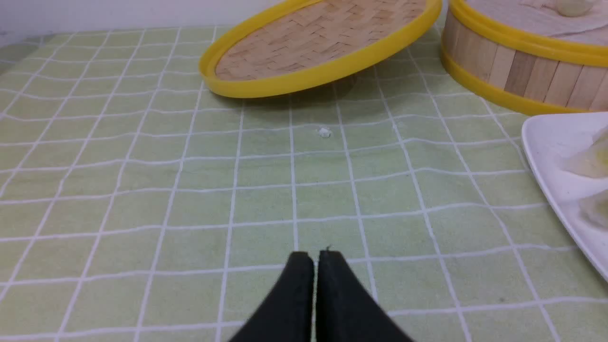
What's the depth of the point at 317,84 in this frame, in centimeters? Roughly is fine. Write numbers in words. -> thirty-six centimetres
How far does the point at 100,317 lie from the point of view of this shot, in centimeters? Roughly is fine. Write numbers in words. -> twenty-six centimetres
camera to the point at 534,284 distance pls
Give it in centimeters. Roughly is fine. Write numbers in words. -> twenty-seven centimetres
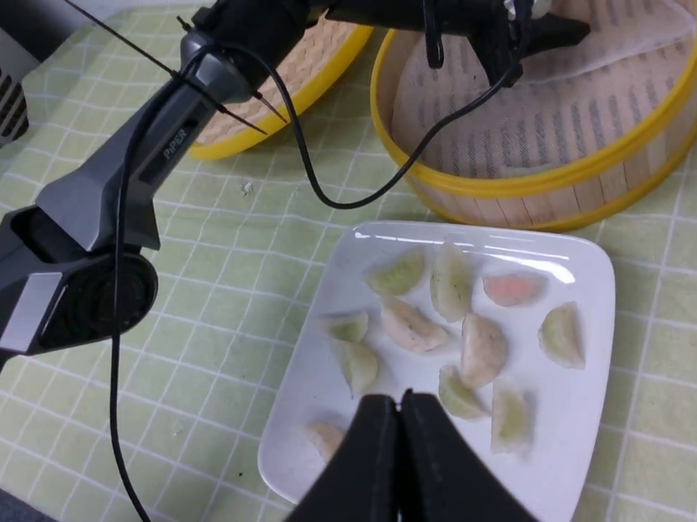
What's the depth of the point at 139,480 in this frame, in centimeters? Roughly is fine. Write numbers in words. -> fifty-seven centimetres
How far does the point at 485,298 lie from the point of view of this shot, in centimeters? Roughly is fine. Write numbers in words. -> fifty centimetres
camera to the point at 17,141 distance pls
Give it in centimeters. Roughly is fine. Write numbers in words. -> ninety-two centimetres
